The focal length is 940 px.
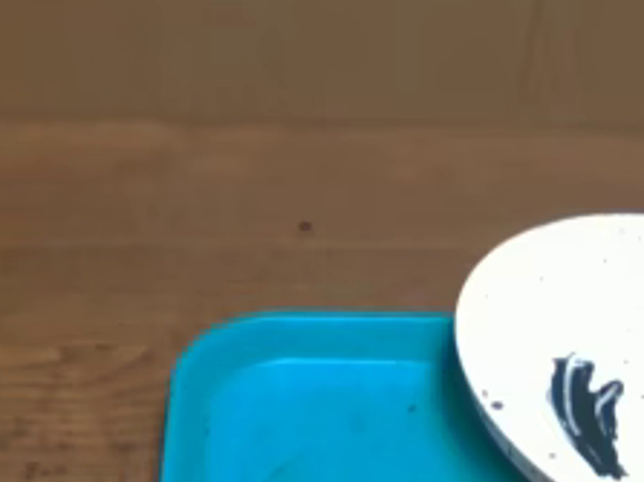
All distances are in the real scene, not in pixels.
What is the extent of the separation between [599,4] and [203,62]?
24.4cm

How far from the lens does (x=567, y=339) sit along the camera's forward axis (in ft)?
1.273

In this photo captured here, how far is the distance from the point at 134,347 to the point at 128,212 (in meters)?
0.120

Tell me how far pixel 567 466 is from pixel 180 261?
211mm

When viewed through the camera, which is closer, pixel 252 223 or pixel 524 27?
pixel 252 223

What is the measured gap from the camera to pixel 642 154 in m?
0.595

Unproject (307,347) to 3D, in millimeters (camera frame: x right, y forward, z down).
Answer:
(-7, 393, 45)

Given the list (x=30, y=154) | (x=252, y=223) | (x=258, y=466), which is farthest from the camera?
(x=30, y=154)

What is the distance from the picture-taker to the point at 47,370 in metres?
0.381

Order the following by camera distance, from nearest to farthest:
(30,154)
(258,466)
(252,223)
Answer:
(258,466) < (252,223) < (30,154)

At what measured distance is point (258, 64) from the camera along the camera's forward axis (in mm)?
593

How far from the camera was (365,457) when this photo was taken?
1.133 feet

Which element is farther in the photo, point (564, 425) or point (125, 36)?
point (125, 36)

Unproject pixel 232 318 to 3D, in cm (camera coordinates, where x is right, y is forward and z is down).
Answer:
(-4.1, 42.2, 3.5)

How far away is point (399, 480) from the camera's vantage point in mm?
337

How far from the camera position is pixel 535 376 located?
1.208 feet

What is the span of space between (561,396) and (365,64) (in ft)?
0.976

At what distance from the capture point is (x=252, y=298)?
437 millimetres

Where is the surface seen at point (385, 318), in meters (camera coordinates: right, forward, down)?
(0.025, 0.398, 0.033)

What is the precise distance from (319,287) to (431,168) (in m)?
0.147

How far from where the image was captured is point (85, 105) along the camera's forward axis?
0.598m

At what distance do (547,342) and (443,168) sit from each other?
0.197 meters
